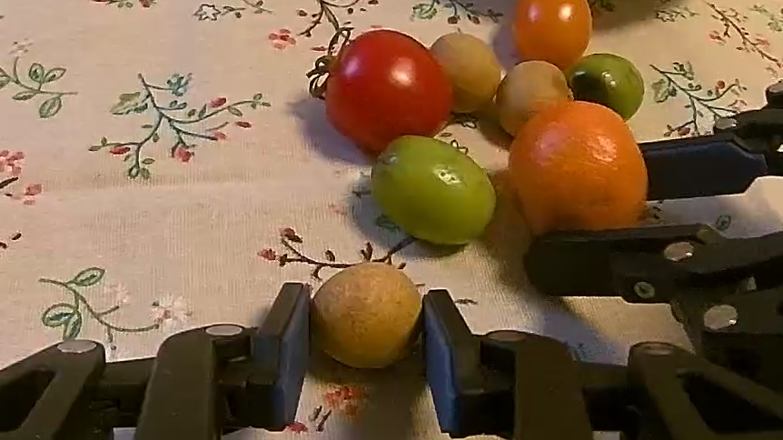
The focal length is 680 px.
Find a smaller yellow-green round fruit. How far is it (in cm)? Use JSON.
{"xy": [366, 307], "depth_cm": 14.2}
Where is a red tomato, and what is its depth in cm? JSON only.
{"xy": [386, 90], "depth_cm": 19.3}
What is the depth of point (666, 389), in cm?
7.9
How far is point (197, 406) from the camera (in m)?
0.080
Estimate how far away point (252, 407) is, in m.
0.101
